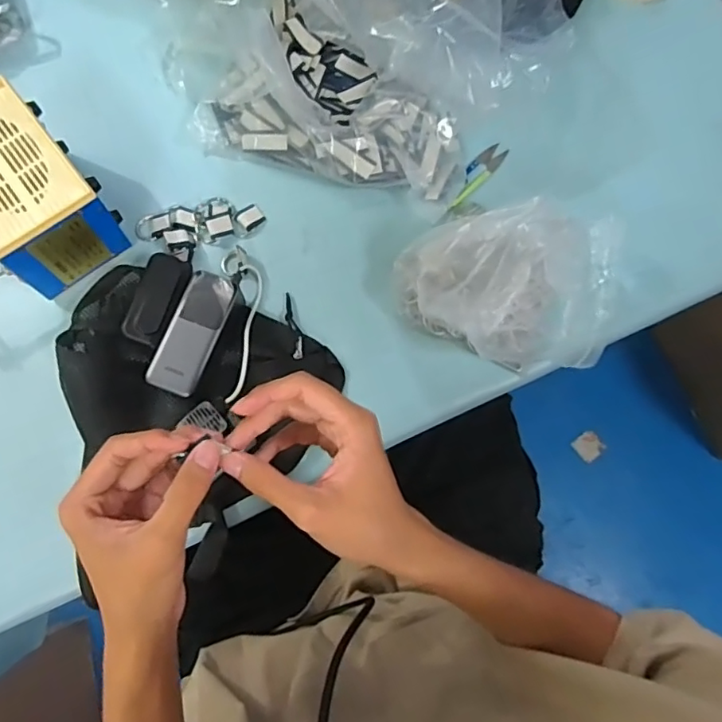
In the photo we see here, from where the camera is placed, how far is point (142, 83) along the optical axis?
0.669 metres

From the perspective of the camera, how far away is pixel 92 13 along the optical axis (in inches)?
27.25

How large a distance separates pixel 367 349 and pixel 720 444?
108.3 centimetres

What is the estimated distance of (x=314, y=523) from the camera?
336 millimetres

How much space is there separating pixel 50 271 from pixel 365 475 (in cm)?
41.4

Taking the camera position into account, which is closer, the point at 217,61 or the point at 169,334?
the point at 169,334

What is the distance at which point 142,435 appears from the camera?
1.091ft

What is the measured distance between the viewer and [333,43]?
0.644 m

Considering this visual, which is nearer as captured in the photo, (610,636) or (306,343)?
(610,636)

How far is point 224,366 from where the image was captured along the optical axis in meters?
0.592

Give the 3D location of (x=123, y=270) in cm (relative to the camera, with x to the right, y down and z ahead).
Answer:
(-27.0, -10.4, 59.4)

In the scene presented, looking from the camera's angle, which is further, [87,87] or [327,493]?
[87,87]

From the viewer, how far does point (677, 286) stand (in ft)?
2.222

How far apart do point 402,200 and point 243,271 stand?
0.208 meters

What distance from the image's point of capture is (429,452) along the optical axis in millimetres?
695

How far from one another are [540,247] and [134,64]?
1.875 feet

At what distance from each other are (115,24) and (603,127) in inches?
26.22

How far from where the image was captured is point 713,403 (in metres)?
1.241

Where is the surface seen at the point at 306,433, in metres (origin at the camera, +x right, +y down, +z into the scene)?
(-0.041, 0.051, 0.396)

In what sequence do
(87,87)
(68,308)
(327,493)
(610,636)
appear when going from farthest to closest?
(87,87)
(68,308)
(610,636)
(327,493)

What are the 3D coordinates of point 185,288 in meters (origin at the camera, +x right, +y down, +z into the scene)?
(-0.191, -0.079, 0.572)

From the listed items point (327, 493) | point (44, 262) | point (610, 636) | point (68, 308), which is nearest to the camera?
point (327, 493)

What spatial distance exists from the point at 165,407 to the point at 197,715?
0.282 m
